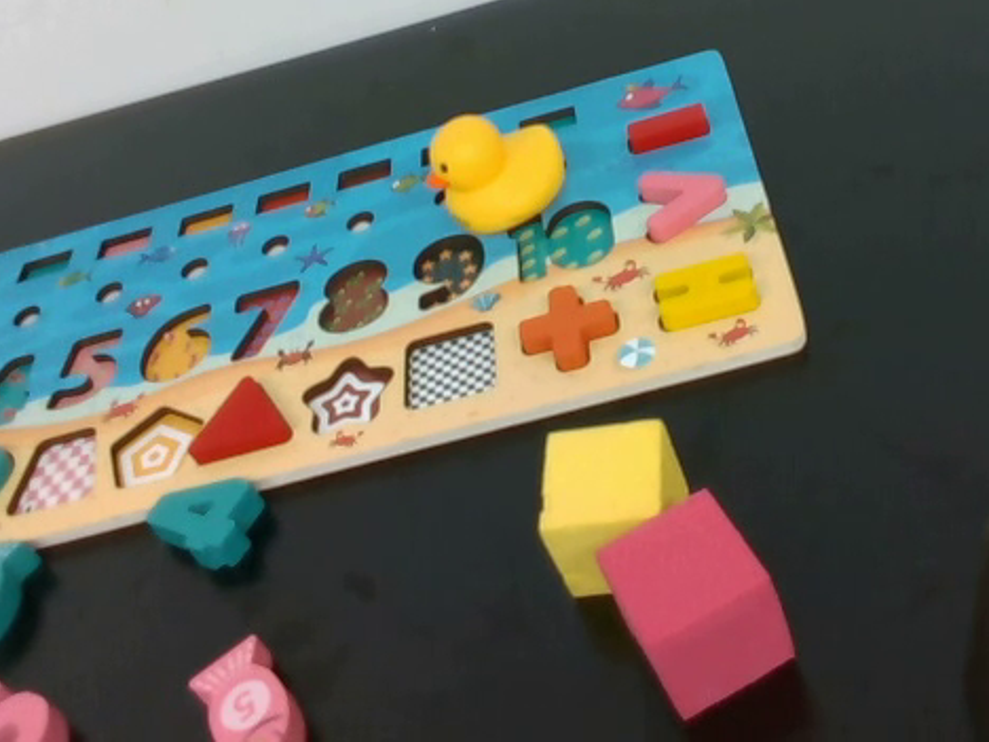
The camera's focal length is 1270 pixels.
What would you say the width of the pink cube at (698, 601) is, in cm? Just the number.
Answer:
3.4
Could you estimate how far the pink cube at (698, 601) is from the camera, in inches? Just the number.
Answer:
11.4
